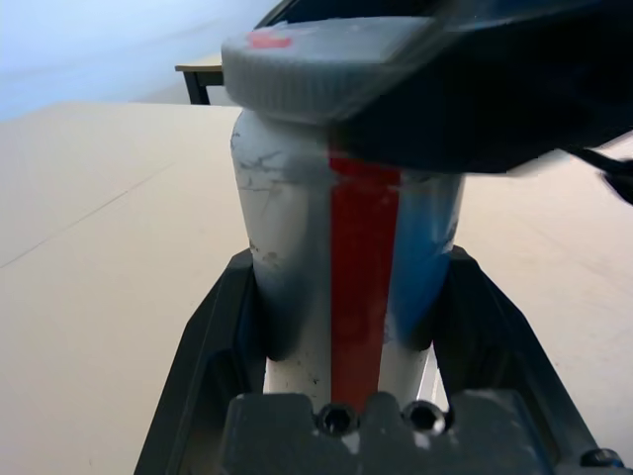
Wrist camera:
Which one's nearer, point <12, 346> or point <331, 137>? Point <331, 137>.
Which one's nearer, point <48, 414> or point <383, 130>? Point <383, 130>.
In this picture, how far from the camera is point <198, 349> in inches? 3.2in.
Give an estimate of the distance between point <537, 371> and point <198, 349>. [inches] 2.7in.
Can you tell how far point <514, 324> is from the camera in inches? 3.3in.
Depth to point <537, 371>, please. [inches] 2.9in.
